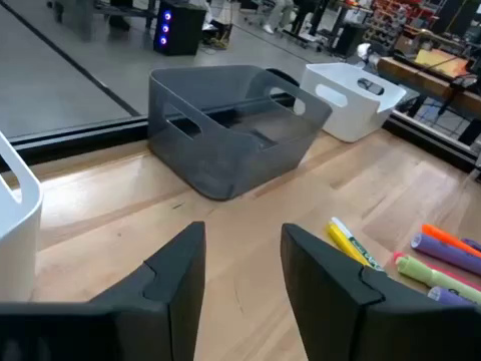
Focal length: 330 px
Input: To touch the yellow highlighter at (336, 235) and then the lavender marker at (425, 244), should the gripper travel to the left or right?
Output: right
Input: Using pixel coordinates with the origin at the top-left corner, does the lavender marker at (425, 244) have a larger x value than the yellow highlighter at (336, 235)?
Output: yes
